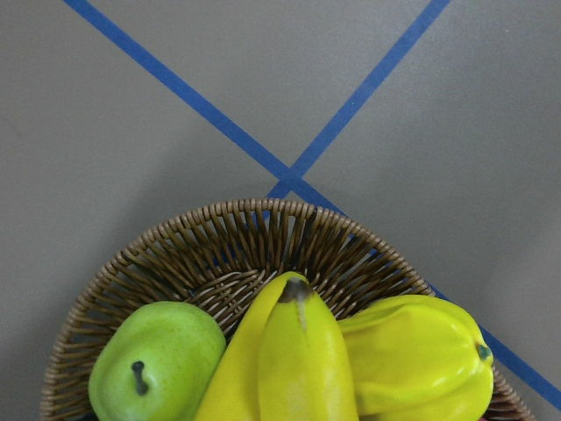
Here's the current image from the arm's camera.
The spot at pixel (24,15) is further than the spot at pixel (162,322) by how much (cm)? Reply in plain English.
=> Seen from the camera, the spot at pixel (24,15) lies further off than the spot at pixel (162,322) by about 6.3 centimetres.
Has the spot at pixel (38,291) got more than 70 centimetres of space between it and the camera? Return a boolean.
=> False
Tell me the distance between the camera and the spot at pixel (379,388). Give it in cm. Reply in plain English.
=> The spot at pixel (379,388) has a depth from the camera of 17.5 centimetres.
